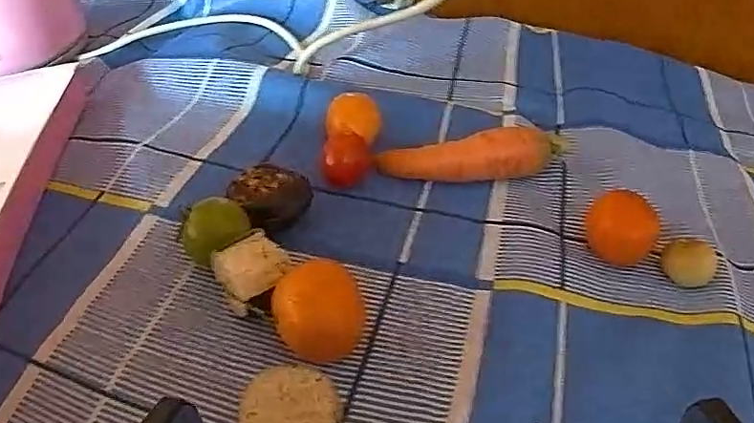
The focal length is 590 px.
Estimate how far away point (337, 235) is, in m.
0.287
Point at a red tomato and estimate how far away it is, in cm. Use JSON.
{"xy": [348, 158], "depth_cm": 30.8}
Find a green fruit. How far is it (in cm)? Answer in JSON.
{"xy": [215, 222], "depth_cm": 24.7}
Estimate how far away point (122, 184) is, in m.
0.294
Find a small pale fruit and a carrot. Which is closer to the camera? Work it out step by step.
Small pale fruit: at (688, 262), depth ≈ 27.3 cm
Carrot: at (502, 150), depth ≈ 32.2 cm
Depths: 27.3 < 32.2
Answer: small pale fruit
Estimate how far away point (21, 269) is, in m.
0.236
